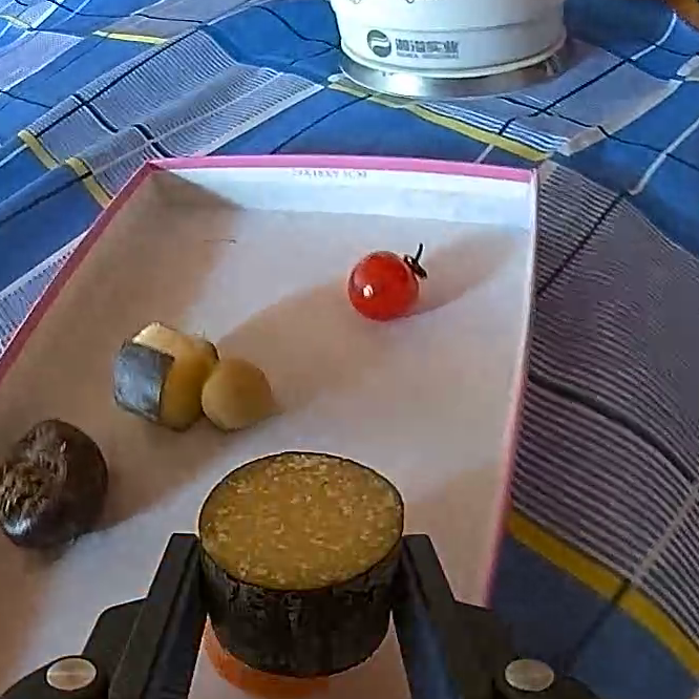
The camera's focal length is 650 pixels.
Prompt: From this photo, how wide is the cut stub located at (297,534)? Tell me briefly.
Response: The real-world width of the cut stub located at (297,534) is close to 32 millimetres.

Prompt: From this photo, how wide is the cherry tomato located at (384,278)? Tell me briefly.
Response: The real-world width of the cherry tomato located at (384,278) is close to 27 millimetres.

